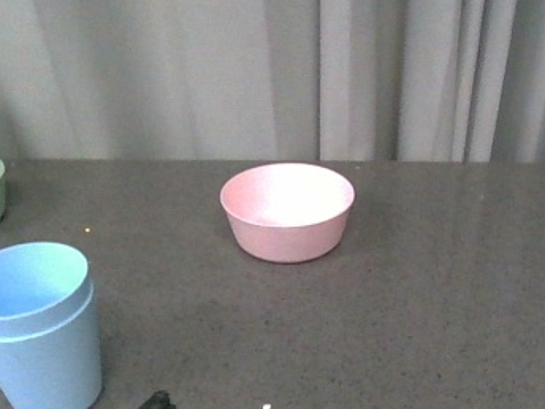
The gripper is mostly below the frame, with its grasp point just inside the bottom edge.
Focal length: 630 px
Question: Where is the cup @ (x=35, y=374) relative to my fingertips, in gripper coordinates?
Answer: Left 17.7 centimetres, then down 17.6 centimetres, then forward 21.6 centimetres.

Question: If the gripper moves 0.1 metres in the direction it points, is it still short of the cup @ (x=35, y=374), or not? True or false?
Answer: True.

